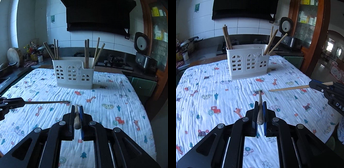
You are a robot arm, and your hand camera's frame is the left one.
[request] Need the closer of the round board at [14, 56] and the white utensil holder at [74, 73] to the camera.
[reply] The white utensil holder is nearer.
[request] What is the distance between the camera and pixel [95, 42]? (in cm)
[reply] It's 107.1 cm away.
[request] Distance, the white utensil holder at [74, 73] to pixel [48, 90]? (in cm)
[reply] About 16.2 cm apart.
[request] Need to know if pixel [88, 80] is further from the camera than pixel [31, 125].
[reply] yes
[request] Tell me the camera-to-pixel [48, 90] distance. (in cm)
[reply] It's about 37.9 cm away.
